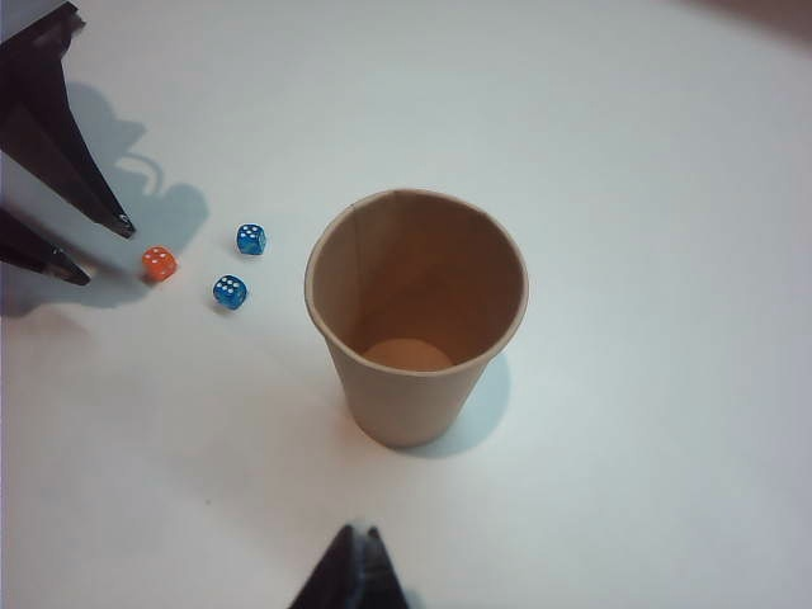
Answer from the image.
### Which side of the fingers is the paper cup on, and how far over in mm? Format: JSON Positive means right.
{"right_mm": 6}

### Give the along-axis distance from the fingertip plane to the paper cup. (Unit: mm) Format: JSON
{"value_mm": 166}

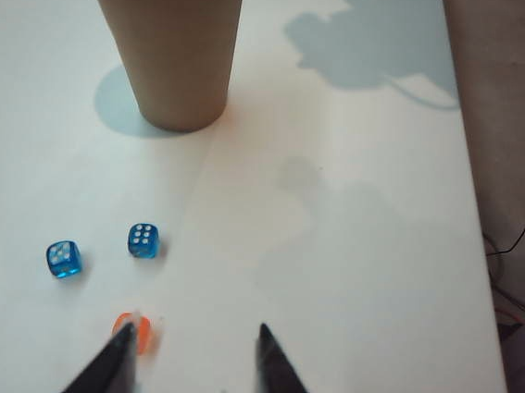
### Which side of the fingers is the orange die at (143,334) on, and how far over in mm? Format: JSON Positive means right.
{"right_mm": -27}

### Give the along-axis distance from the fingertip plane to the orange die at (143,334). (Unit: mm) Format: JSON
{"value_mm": 47}

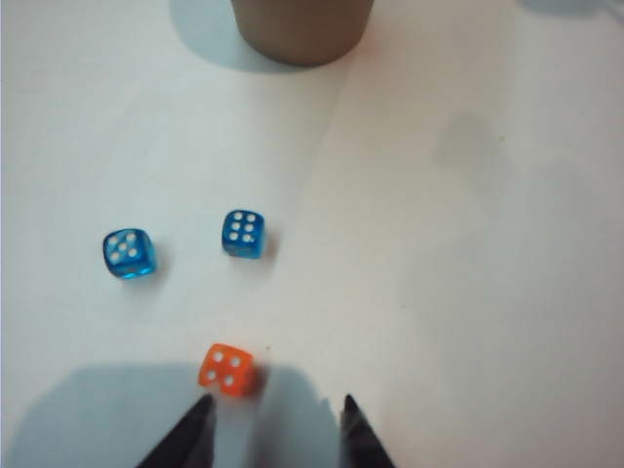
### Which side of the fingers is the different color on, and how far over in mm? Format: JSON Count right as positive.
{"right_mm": -16}

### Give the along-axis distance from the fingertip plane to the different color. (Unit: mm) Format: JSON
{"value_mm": 21}

